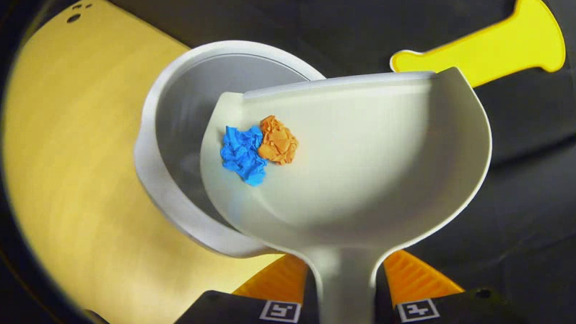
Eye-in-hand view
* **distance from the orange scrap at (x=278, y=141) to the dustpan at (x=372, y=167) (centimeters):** 7.6
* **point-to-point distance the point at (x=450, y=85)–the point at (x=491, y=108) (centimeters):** 27.7
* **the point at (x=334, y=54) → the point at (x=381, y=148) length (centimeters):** 26.4
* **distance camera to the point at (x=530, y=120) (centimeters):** 25.5
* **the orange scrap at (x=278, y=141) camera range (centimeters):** 18.2
